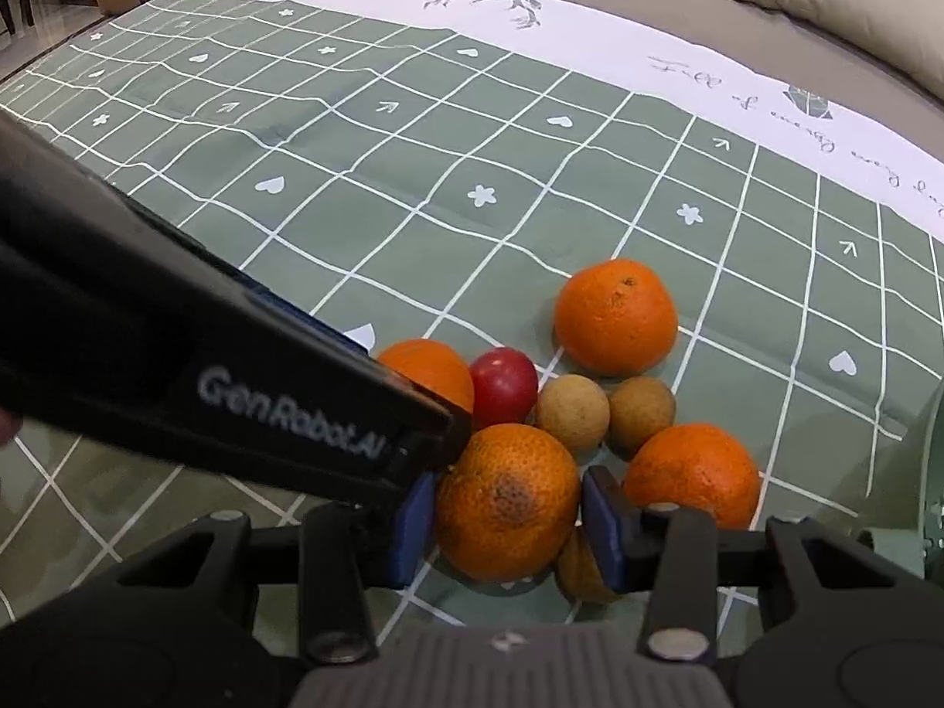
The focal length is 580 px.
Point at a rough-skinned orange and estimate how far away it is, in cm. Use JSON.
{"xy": [507, 502], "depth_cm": 13.0}
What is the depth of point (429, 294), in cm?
23.9
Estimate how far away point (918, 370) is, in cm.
24.2
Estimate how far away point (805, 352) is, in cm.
24.1
